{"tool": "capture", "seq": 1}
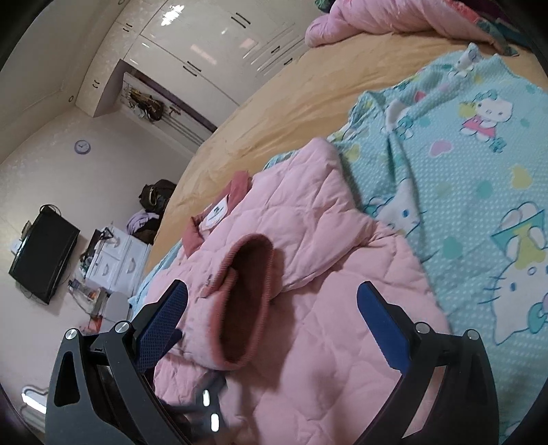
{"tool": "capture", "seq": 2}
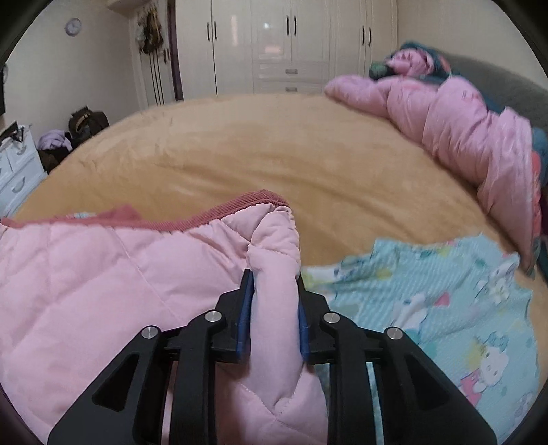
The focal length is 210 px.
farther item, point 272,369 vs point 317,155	point 317,155
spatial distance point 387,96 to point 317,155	0.641 metres
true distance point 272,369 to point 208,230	0.094 metres
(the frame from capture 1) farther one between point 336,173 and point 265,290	point 336,173
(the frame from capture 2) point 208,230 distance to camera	0.135 metres
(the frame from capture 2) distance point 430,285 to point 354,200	0.172 metres
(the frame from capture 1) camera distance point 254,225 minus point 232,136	-0.679 metres
